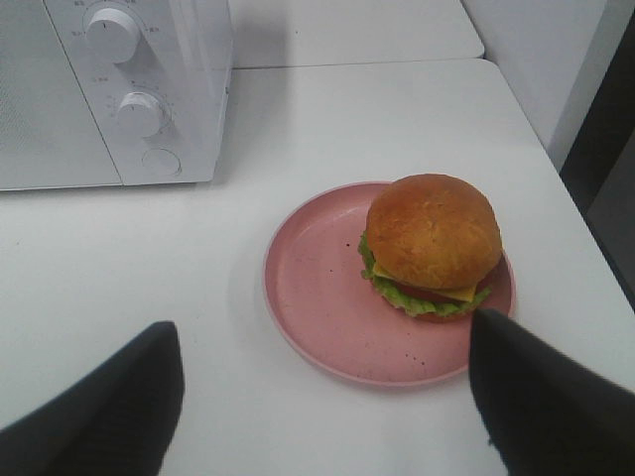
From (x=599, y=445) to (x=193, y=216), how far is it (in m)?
0.42

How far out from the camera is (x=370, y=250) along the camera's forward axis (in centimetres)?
36.7

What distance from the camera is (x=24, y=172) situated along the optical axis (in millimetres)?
466

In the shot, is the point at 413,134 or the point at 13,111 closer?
the point at 13,111

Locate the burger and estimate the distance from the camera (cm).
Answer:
(434, 239), 32.3 cm

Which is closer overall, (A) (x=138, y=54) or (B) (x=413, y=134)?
(A) (x=138, y=54)

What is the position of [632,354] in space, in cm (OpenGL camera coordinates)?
(23.5, -10.0, -37.4)

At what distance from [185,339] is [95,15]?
0.799ft

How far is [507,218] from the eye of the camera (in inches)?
18.41

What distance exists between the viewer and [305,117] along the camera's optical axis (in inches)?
22.21

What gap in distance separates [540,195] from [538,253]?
75 mm

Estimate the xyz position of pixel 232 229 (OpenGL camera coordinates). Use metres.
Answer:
(-0.078, -0.008, -0.454)

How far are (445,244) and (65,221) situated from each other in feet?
1.12

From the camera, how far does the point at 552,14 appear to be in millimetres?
503

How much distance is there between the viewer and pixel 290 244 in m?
0.43

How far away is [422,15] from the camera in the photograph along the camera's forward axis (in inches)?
28.58

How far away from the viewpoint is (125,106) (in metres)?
0.41

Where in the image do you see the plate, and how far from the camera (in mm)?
[317, 298], 397 mm

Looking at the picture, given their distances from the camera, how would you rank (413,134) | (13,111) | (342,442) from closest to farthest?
(342,442) < (13,111) < (413,134)
